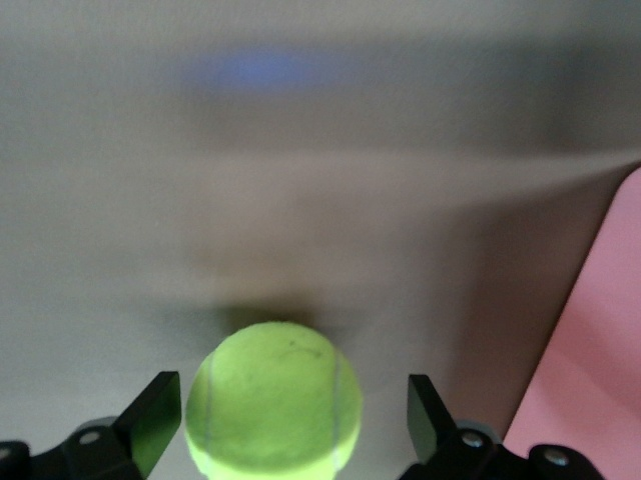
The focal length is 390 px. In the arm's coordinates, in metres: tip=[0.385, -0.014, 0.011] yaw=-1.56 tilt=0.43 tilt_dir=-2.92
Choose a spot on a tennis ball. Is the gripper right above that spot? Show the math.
Tennis ball: pixel (273, 397)
Where the gripper would land: (295, 350)
Error right in the image ~ -0.008 m
Error up in the image ~ 0.025 m (measured parallel to the ground, though from here the point appears below the landing spot)
Image right, in the arm's axes = (cos(yaw), sin(yaw)) = (cos(-1.56), sin(-1.56)) = (0.011, -1.000)
Image up, in the arm's axes = (-sin(yaw), cos(yaw)) = (1.000, 0.011)
Move = error right * image right + error up * image up = -0.008 * (0.011, -1.000) + 0.025 * (1.000, 0.011) = (0.025, 0.008) m
New position = tip + move = (0.385, -0.014) + (0.025, 0.008) = (0.410, -0.006) m
Distance to move = sqrt(0.025**2 + 0.008**2) = 0.026 m
Lined up (within 0.02 m)? 0.026 >= 0.02, so no
